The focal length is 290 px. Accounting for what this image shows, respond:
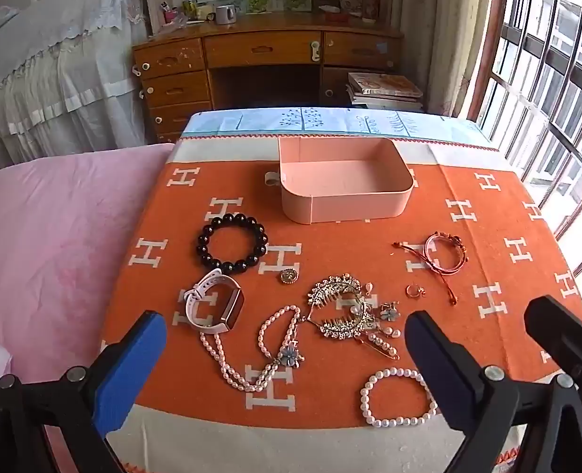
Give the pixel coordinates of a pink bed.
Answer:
[34,235]

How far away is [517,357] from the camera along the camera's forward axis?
0.24 m

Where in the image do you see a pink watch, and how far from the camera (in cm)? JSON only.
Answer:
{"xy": [213, 306], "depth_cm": 30.5}

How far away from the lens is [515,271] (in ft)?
1.02

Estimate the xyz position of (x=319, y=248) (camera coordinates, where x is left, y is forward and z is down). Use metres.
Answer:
(-0.035, 0.351, 0.014)

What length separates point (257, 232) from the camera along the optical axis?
0.36 metres

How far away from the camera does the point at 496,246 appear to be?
1.116ft

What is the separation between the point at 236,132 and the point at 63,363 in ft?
1.77

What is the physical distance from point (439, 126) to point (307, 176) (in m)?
0.36

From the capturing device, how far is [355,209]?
361 millimetres

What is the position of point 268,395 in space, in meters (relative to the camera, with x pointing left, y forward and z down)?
(0.020, 0.245, 0.151)

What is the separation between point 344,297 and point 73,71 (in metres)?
1.49

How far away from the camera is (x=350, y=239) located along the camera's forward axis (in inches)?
14.14

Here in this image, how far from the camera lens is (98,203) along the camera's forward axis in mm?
593

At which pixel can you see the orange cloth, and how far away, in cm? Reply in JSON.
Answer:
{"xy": [507, 306], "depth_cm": 28.3}

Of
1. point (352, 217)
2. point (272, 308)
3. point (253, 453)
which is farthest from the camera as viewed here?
point (352, 217)

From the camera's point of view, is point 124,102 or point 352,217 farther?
point 124,102

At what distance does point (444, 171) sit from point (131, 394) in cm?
51.2

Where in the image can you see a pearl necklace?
[225, 366]

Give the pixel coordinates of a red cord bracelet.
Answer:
(445, 252)

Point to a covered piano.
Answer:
[53,61]

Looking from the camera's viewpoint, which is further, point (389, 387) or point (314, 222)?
point (314, 222)

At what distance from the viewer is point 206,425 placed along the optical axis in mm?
224
